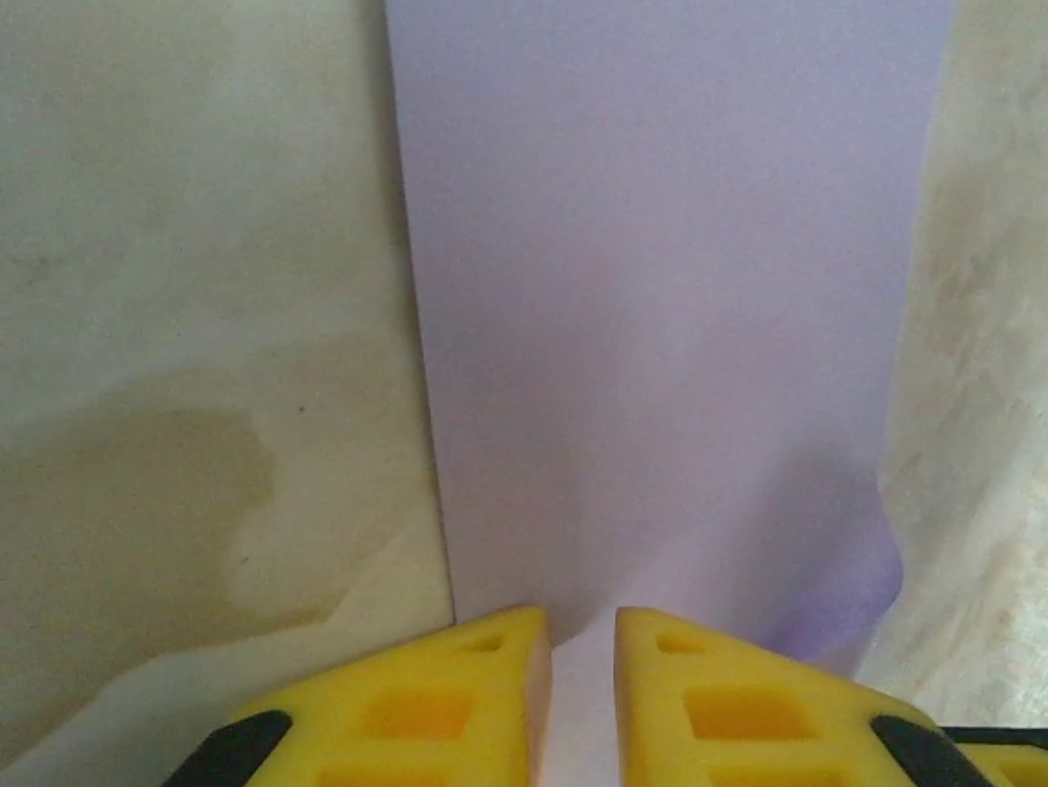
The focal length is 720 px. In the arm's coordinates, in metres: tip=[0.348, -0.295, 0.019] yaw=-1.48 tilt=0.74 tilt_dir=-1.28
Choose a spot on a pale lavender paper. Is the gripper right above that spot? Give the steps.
Pale lavender paper: at (663, 148)
Where the gripper would land: (560, 627)
Error right in the picture ≈ 0.015 m
Error up in the picture ≈ 0.061 m
Picture right, in the arm's axes = (cos(yaw), sin(yaw)) = (cos(-1.48), sin(-1.48)) = (0.091, -0.996)
Picture up, in the arm's axes = (-sin(yaw), cos(yaw)) = (0.996, 0.091)
Move = error right · picture right + error up · picture up = 0.015 · (0.091, -0.996) + 0.061 · (0.996, 0.091) = (0.062, -0.009) m
Goal = tip + move = (0.348, -0.295) + (0.062, -0.009) = (0.410, -0.304) m
Distance to move = √(0.062² + (-0.009)²) = 0.063 m
Lined up (within 0.02 m)? 0.063 ≥ 0.02, so no
